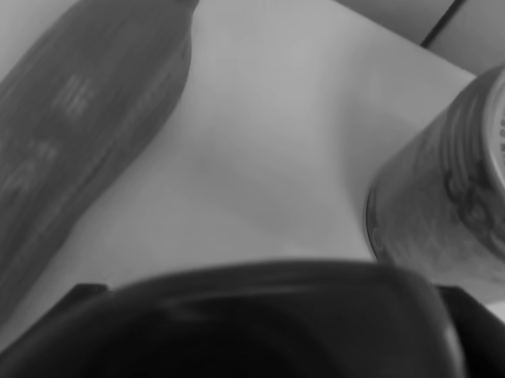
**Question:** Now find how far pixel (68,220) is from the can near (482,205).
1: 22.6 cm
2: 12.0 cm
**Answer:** 2

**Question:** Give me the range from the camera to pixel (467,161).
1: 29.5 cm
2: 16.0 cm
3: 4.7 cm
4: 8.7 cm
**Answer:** 2

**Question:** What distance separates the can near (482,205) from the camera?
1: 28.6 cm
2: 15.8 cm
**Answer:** 2

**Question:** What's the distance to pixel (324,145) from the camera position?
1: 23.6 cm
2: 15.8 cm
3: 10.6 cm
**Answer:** 1

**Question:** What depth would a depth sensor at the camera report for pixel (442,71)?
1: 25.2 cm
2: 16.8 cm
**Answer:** 1

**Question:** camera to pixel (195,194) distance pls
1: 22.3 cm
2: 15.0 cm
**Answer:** 1

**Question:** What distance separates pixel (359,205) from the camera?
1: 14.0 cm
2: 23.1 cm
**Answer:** 2

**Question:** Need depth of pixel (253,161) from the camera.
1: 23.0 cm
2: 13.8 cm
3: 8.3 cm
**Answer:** 1

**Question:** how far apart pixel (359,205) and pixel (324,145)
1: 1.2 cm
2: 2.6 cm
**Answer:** 2

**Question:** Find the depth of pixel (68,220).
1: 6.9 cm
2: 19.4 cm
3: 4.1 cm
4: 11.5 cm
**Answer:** 2

